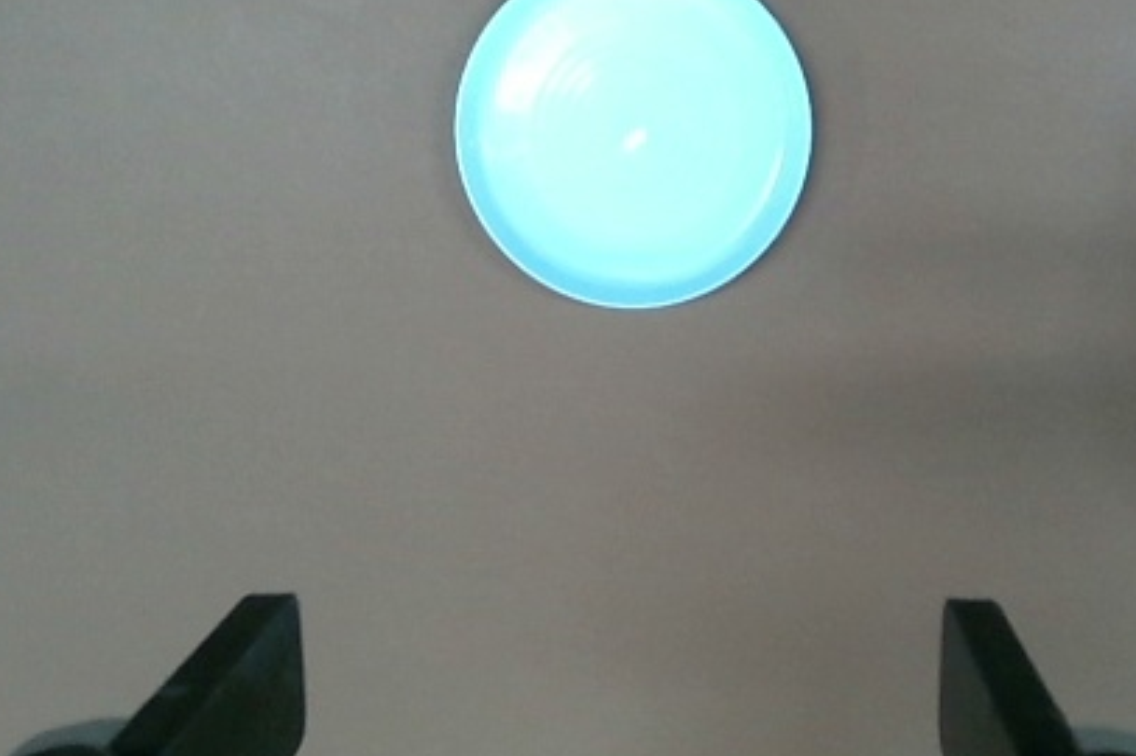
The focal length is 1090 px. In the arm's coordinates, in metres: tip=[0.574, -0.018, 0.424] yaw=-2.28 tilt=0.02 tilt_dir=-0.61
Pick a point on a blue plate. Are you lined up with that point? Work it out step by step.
Blue plate: at (633, 99)
Where the gripper would land: (673, 310)
Offset right in the image ≈ -0.018 m
Offset up in the image ≈ 0.115 m
Image right, in the arm's axes = (cos(yaw), sin(yaw)) = (cos(-2.28), sin(-2.28)) = (-0.651, -0.759)
Image up, in the arm's axes = (-sin(yaw), cos(yaw)) = (0.759, -0.651)
Move = offset right × image right + offset up × image up = -0.018 × (-0.651, -0.759) + 0.115 × (0.759, -0.651) = (0.099, -0.061) m
Target = tip + move = (0.574, -0.018) + (0.099, -0.061) = (0.673, -0.079) m
Length of the move = √(0.099² + (-0.061)²) = 0.116 m
Lined up (within 0.02 m)? 0.116 ≥ 0.02, so no
